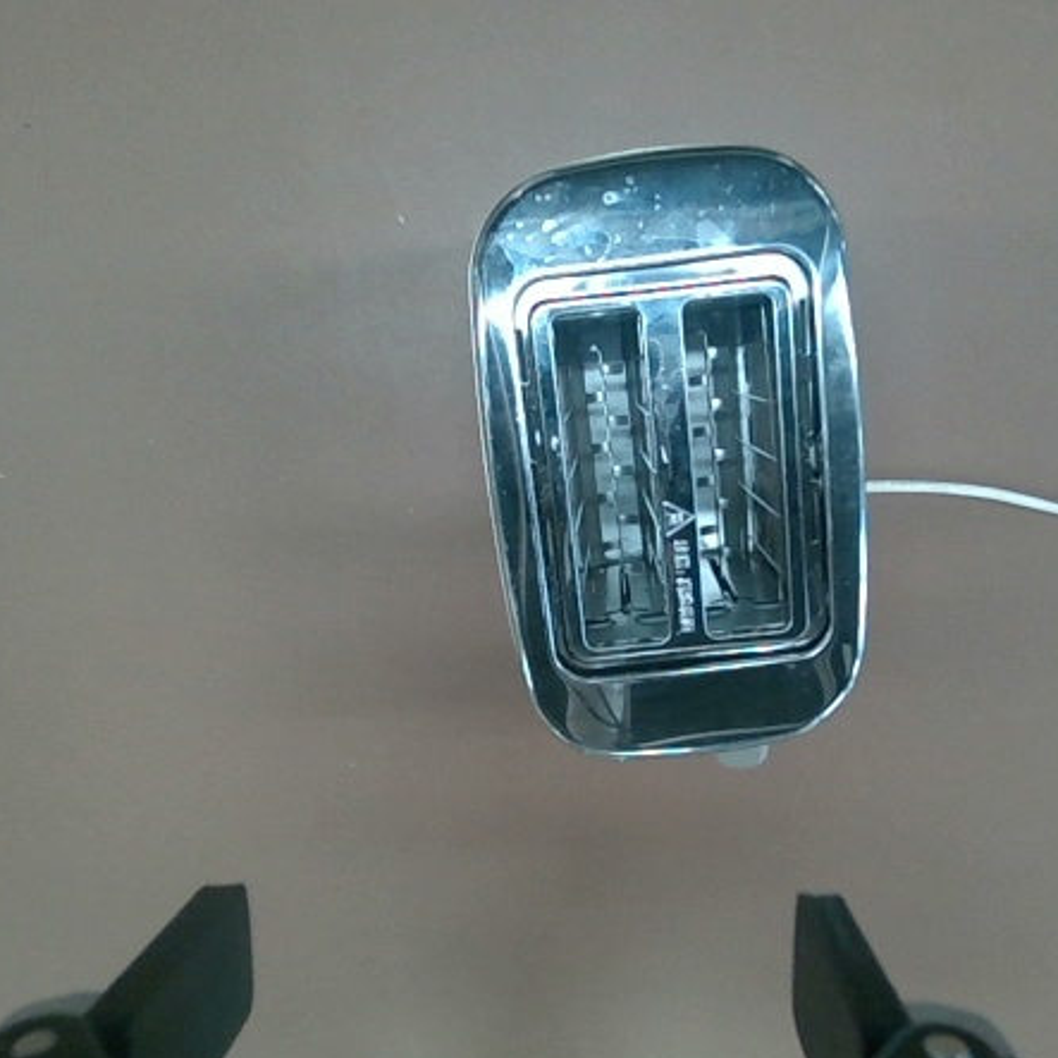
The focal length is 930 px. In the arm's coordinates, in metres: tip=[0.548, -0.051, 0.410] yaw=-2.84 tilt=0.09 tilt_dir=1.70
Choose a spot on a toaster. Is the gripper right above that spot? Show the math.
Toaster: pixel (667, 514)
Spot straight below the gripper: (569, 603)
Error right in the image ≈ 0.041 m
Error up in the image ≈ 0.038 m
Image right, in the arm's axes = (cos(yaw), sin(yaw)) = (cos(-2.84), sin(-2.84)) = (-0.955, -0.297)
Image up, in the arm's axes = (-sin(yaw), cos(yaw)) = (0.297, -0.955)
Move = error right × image right + error up × image up = 0.041 × (-0.955, -0.297) + 0.038 × (0.297, -0.955) = (-0.028, -0.048) m
New position = tip + move = (0.548, -0.051) + (-0.028, -0.048) = (0.520, -0.099) m
Distance to move = √((-0.028)² + (-0.048)²) = 0.056 m
Lined up (within 0.02 m)? 0.056 ≥ 0.02, so no
